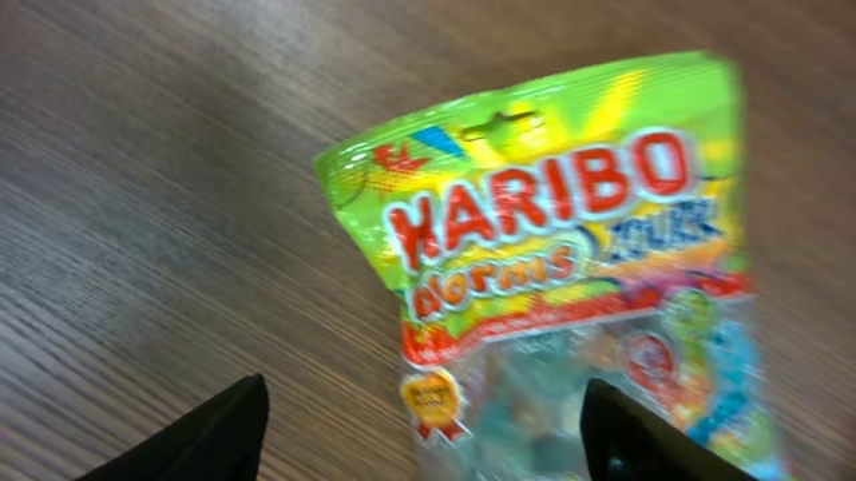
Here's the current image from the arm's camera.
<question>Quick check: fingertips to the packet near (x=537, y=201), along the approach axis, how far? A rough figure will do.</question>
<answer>around 7 cm</answer>
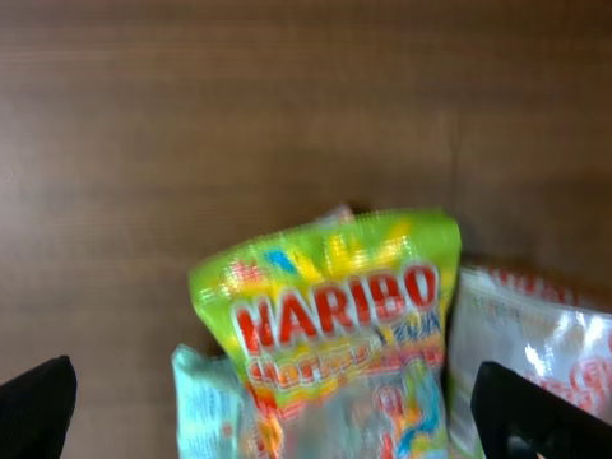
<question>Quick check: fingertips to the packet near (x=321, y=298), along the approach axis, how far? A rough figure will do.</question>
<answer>around 10 cm</answer>
